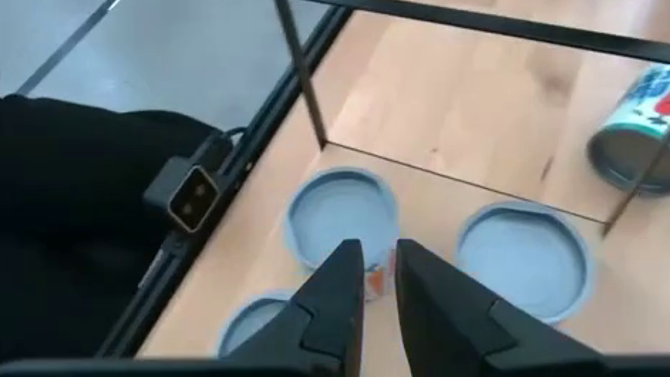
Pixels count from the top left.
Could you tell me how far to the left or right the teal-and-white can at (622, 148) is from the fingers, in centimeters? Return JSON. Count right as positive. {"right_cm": 18.6}
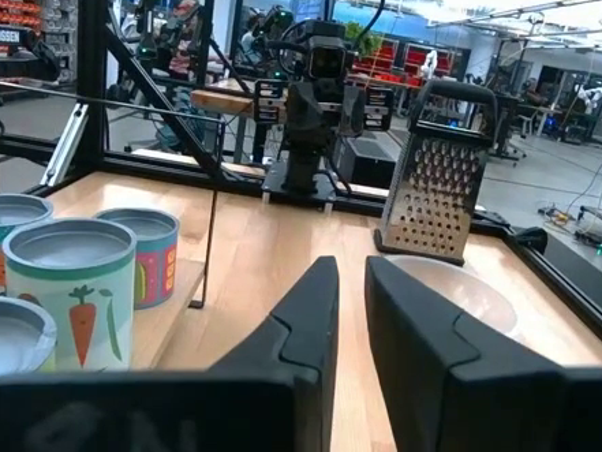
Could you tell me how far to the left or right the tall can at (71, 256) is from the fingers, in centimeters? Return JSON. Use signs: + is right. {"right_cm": -14.3}
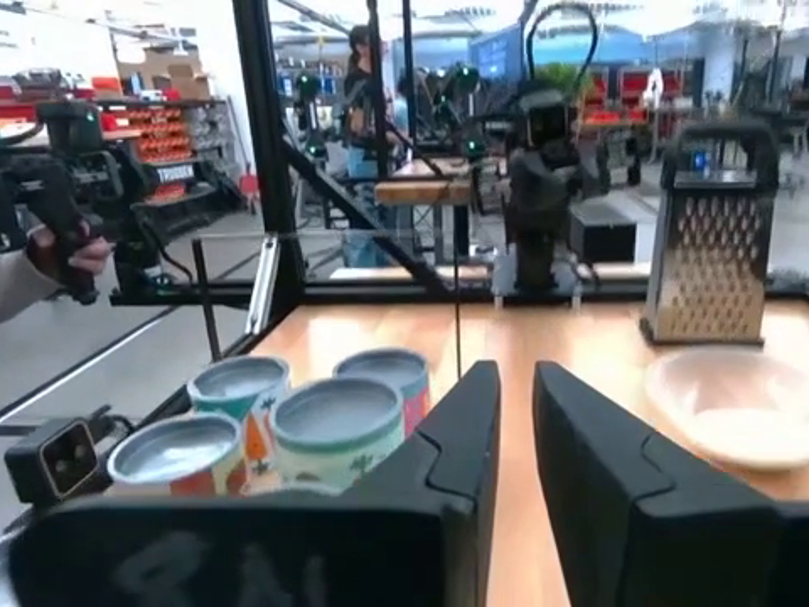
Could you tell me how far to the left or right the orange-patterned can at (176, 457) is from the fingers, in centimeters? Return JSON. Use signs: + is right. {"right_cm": -15.9}
